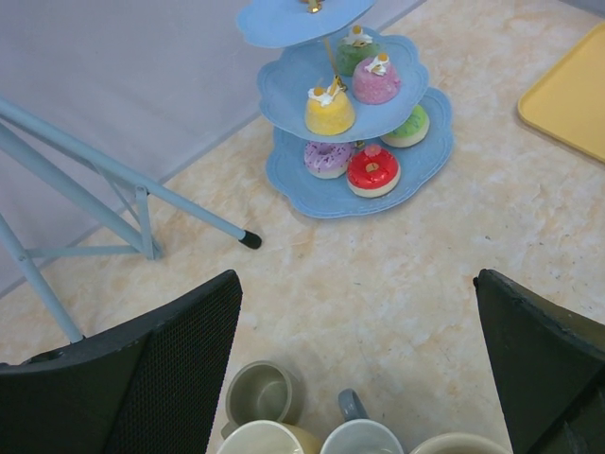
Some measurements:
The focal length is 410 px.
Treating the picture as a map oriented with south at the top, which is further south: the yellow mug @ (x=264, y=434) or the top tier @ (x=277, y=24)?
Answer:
the top tier
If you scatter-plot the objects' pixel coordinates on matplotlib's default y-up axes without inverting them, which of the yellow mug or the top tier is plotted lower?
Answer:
the top tier
